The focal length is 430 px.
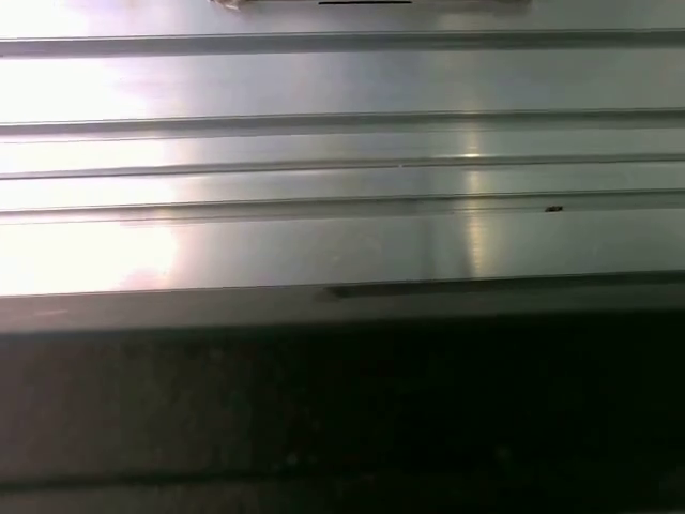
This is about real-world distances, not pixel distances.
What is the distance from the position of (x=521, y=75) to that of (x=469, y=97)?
28 millimetres

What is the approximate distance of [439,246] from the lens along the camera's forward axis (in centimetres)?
20.8

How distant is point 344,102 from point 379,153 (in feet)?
0.096

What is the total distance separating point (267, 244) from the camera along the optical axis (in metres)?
0.205

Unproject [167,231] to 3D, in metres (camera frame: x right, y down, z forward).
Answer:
(-0.083, -0.014, 0.204)

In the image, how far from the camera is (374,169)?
0.202m

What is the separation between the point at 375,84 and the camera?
0.656 ft

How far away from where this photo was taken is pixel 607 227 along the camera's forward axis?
210 mm

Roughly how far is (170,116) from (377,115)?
0.096 metres

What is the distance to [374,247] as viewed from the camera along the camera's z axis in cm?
20.7

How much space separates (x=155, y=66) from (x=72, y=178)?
0.066 m

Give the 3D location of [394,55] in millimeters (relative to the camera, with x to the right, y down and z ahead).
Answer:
(26, -98, 200)

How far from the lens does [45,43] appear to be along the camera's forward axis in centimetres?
19.6

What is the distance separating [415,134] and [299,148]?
0.056m

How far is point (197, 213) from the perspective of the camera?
0.669 ft

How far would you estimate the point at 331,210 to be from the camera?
0.676 feet

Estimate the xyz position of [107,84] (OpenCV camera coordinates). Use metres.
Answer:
(-0.109, -0.083, 0.196)

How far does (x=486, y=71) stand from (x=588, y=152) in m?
0.063
